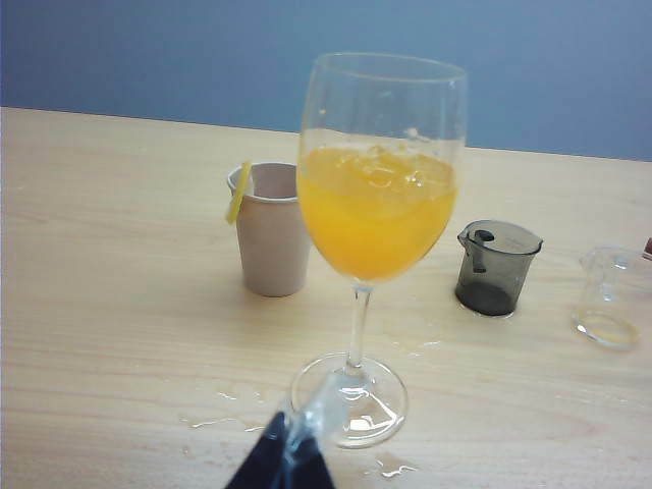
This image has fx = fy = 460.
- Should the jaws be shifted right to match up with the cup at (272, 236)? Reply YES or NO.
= NO
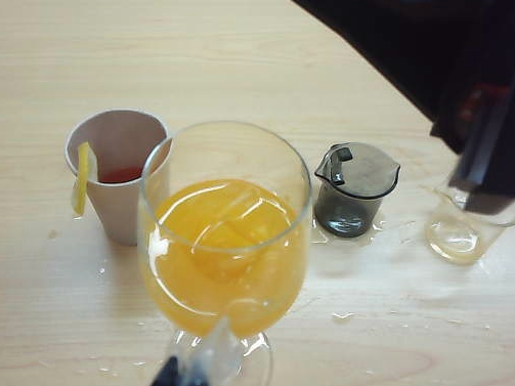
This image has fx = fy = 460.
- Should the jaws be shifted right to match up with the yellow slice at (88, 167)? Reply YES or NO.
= NO
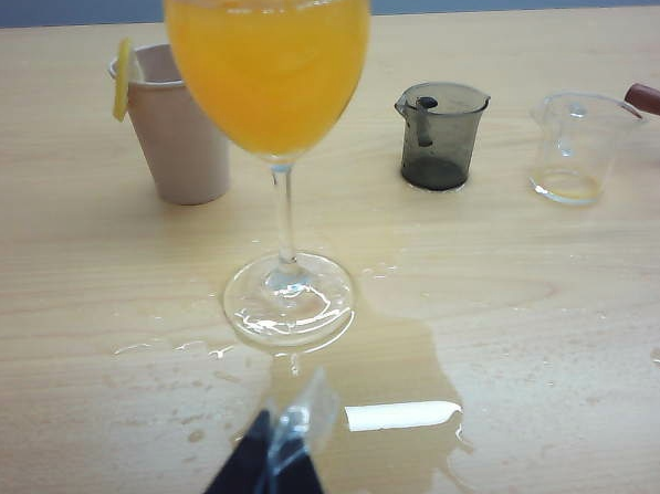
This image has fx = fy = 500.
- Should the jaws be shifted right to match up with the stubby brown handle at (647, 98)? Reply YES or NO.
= YES
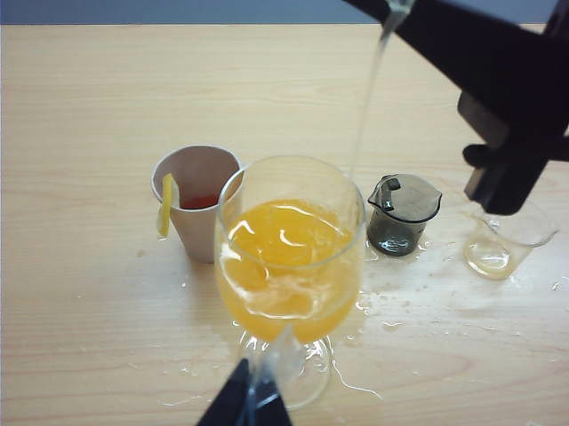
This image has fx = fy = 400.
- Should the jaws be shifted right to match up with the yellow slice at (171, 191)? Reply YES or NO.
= NO
